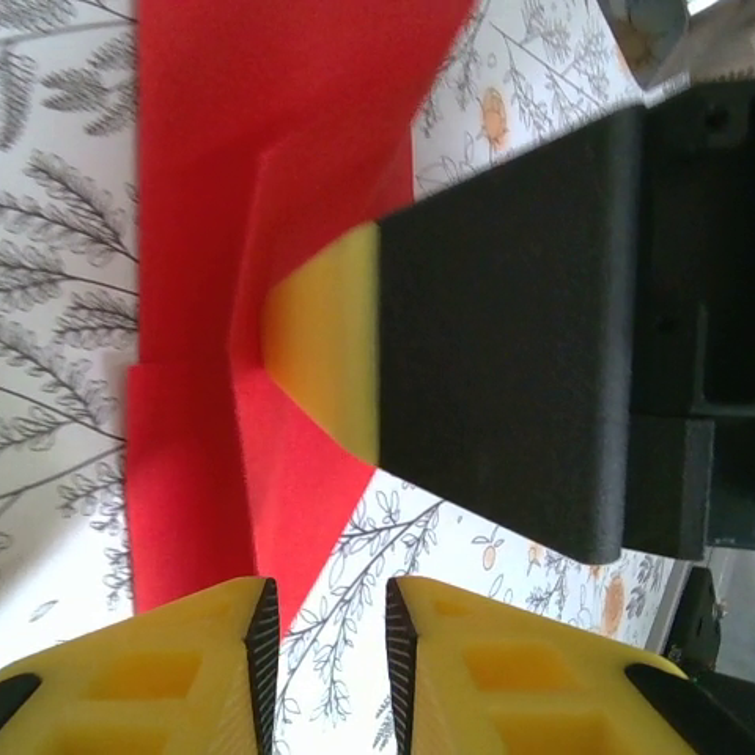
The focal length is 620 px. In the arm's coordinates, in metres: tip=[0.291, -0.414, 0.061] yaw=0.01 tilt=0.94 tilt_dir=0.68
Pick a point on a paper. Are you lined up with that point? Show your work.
Paper: at (191, 472)
Going straight down, the gripper lands at: (180, 563)
Gap right in the picture ≈ 0.002 m
Gap up in the picture ≈ 0.018 m
Picture right, in the arm's axes = (cos(yaw), sin(yaw)) = (cos(0.01), sin(0.01)) = (1.000, 0.010)
Picture up, in the arm's axes = (-sin(yaw), cos(yaw)) = (-0.010, 1.000)
Move = gap right × picture right + gap up × picture up = 0.002 × (1.000, 0.010) + 0.018 × (-0.010, 1.000) = (0.002, 0.018) m
Goal = tip + move = (0.291, -0.414) + (0.002, 0.018) = (0.293, -0.396) m
Length of the move = √(0.002² + 0.018²) = 0.018 m
Lined up (within 0.02 m)? 0.018 < 0.02, so yes
